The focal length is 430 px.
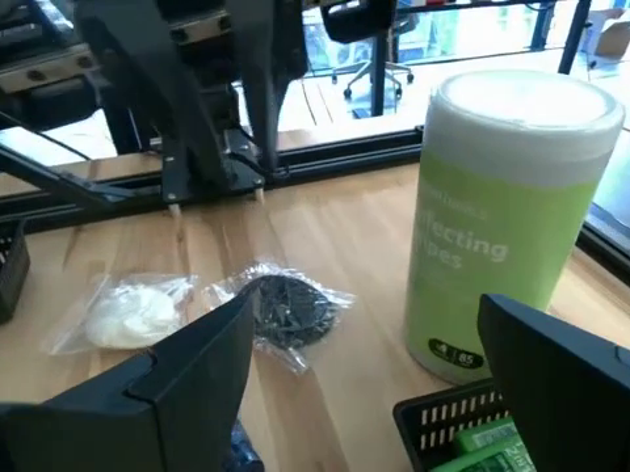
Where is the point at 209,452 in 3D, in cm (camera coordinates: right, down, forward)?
(-1.9, 4.0, 7.8)

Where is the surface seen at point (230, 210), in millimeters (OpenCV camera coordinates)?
(-105, -32, 538)

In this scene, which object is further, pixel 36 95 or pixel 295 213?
pixel 295 213

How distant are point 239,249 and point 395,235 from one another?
0.579ft

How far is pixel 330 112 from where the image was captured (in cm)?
297.7

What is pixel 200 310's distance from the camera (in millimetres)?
403

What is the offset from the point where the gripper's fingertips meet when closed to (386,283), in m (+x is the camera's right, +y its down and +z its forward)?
(0.056, 0.029, 0.313)

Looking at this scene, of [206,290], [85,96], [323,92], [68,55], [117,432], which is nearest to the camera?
[117,432]

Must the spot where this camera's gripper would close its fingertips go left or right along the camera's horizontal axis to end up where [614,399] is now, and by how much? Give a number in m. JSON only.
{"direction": "right", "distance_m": 0.029}

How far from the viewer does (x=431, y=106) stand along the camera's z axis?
246 mm

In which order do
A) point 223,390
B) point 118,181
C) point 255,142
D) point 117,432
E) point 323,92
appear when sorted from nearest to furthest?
point 117,432 → point 223,390 → point 255,142 → point 118,181 → point 323,92

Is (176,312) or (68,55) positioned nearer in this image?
(68,55)

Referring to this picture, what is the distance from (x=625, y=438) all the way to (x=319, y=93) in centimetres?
341.5

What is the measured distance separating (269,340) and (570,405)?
12.32 inches

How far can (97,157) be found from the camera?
66.7 centimetres

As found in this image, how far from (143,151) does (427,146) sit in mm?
545

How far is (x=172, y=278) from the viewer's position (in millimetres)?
414

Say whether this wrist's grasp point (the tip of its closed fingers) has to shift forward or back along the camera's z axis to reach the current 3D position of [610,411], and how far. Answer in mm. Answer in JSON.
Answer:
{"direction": "back", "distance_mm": 47}

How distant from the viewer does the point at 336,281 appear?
426 millimetres

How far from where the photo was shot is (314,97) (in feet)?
10.554

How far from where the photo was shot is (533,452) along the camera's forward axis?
0.082 meters

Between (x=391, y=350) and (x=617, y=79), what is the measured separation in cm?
405.8

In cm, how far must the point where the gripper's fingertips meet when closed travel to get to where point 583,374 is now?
5.1

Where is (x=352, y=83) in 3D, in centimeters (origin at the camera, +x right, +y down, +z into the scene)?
(29.6, -120.0, 332.1)

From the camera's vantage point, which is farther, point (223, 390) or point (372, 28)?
point (372, 28)

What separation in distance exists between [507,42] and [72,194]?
400.2 cm

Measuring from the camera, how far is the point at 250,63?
0.532 ft
